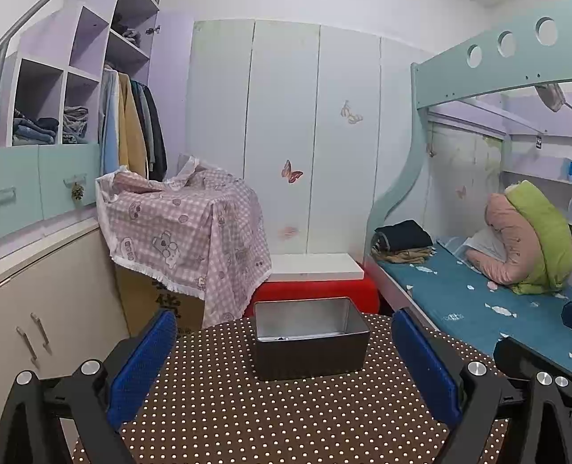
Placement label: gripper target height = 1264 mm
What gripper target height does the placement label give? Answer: 1264 mm
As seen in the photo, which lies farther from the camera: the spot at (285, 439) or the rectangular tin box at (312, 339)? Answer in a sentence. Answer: The rectangular tin box lies farther out.
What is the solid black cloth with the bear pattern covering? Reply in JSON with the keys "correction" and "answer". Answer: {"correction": "The cloth with the bear pattern is pink and white checked, not solid black.", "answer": "It is draped over a pile that includes a brown cardboard box."}
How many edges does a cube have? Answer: A cube has twelve edges.
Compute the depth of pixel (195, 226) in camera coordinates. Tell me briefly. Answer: Estimated at 83.5 centimeters.
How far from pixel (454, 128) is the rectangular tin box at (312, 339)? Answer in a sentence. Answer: They're about 188.4 centimeters apart.
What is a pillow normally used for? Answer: A pillow is normally used to support the head while resting or sleeping.
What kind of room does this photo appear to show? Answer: A bedroom
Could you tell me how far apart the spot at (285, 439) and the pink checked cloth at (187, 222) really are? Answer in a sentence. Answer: They're about 72.8 centimeters apart.
